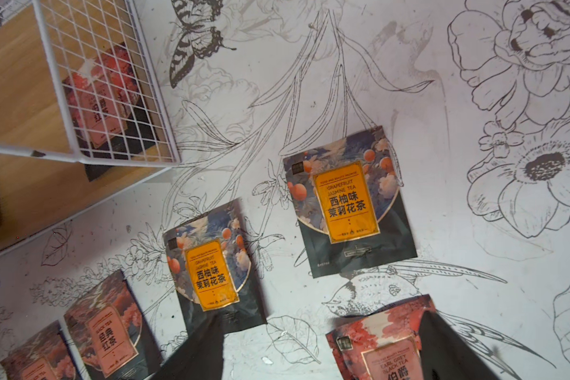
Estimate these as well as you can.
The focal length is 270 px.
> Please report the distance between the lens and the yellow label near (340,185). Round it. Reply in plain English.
The camera sees the yellow label near (340,185) at a depth of 20 centimetres.
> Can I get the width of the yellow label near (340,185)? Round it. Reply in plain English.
The true width of the yellow label near (340,185) is 4 centimetres.
